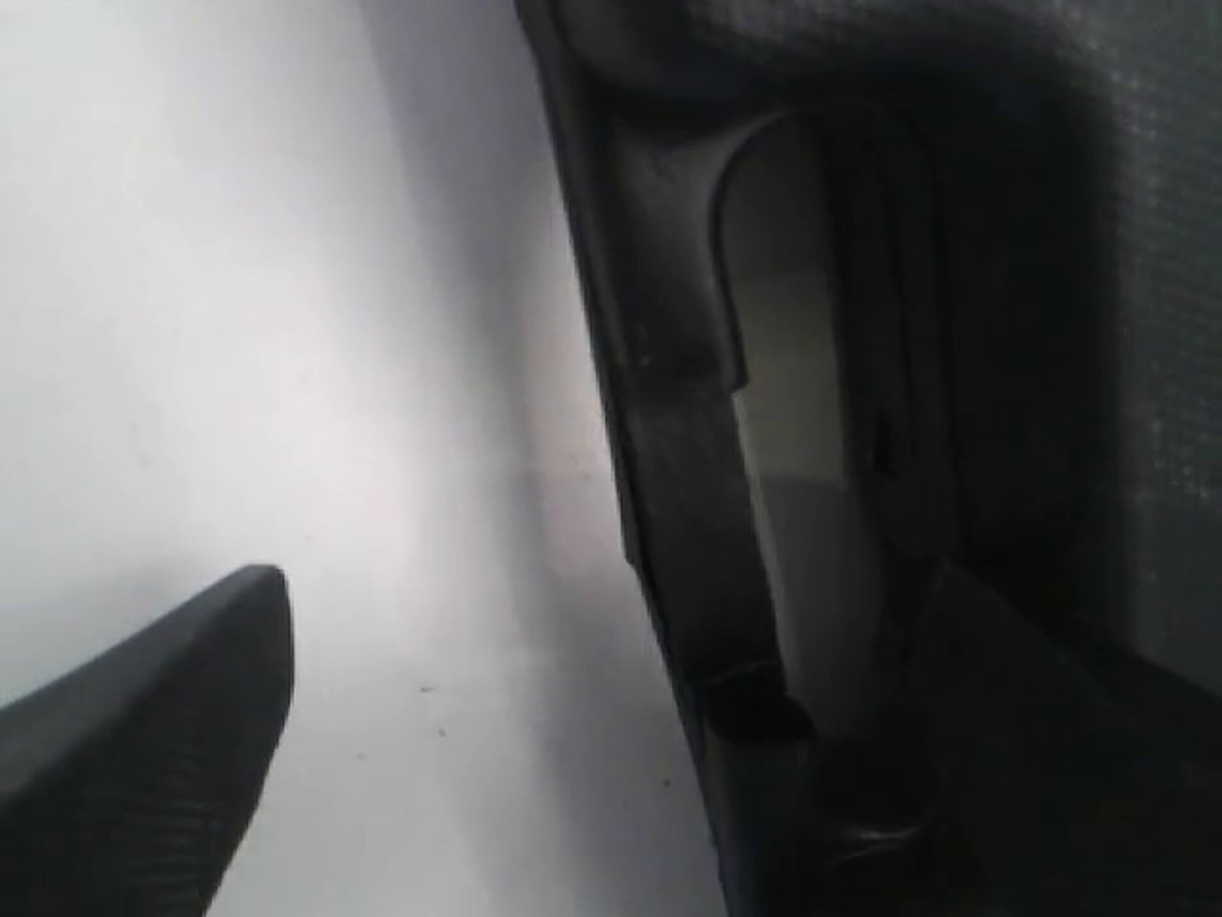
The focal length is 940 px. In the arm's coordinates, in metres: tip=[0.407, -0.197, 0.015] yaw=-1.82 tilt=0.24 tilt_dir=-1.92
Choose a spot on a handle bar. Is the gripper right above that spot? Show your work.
Handle bar: pixel (669, 461)
Spot straight below the gripper: (566, 533)
Gap right in the image ≈ 0.005 m
Gap up in the image ≈ 0.027 m
Image right, in the arm's axes = (cos(yaw), sin(yaw)) = (cos(-1.82), sin(-1.82)) = (-0.247, -0.969)
Image up, in the arm's axes = (-sin(yaw), cos(yaw)) = (0.969, -0.247)
Move = gap right * image right + gap up * image up = 0.005 * (-0.247, -0.969) + 0.027 * (0.969, -0.247) = (0.025, -0.012) m
New position = tip + move = (0.407, -0.197) + (0.025, -0.012) = (0.432, -0.209) m
Distance to move = sqrt(0.025^2 + (-0.012)^2) = 0.028 m
Lined up (within 0.02 m)? 0.028 >= 0.02, so no
